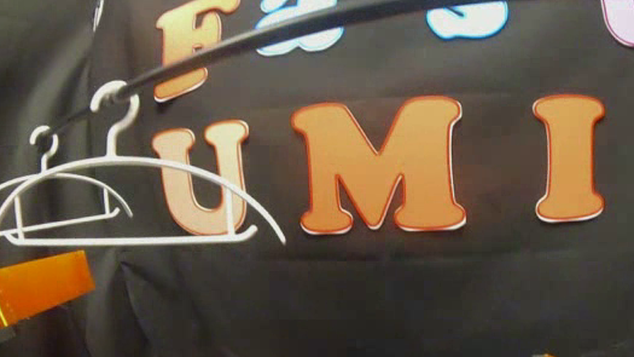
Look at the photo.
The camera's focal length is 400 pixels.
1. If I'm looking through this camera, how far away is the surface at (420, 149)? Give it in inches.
31.6 inches, roughly.
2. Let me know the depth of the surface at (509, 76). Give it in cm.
Looks like 74.0 centimeters.
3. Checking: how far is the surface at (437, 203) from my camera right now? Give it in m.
Depth: 0.787 meters.
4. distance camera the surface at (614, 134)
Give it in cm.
Maybe 65.1 centimeters.
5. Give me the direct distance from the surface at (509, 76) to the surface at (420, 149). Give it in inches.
Approximately 10.6 inches.
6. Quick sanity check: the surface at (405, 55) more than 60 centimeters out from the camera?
yes
